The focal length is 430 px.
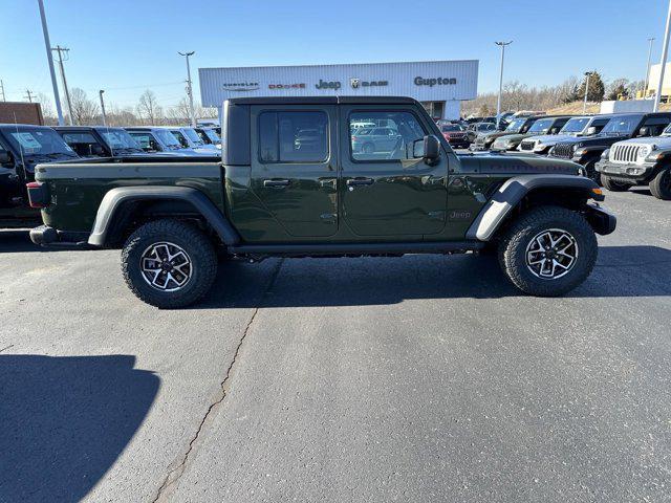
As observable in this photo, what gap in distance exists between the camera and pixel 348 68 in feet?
148

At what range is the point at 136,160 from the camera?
5277mm

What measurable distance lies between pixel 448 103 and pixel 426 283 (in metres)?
45.6

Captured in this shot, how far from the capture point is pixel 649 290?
173 inches

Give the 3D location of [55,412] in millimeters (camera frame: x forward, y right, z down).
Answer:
(2744, -1782, 1023)

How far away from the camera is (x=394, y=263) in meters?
5.57

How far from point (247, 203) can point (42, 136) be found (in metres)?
5.45

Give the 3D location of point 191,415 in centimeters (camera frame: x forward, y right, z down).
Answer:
(268, -89, 102)

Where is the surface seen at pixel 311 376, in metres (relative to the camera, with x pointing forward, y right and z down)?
(3.07, -0.17, 0.89)

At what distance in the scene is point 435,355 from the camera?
130 inches

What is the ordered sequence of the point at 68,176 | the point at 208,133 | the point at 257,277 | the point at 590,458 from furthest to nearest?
the point at 208,133, the point at 257,277, the point at 68,176, the point at 590,458

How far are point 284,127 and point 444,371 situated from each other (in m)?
2.62

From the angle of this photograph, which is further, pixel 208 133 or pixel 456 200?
pixel 208 133

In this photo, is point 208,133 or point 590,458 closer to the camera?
point 590,458

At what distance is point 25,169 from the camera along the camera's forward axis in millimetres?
6461

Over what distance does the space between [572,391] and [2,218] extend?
24.9 feet

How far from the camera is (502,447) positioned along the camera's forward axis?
92.3 inches

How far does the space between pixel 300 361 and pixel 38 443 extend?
1.67 meters

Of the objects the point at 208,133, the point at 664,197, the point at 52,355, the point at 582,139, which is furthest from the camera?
the point at 208,133

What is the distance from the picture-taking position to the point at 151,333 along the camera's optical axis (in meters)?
3.78

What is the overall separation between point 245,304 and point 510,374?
2.56m

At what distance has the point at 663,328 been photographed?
11.9 feet
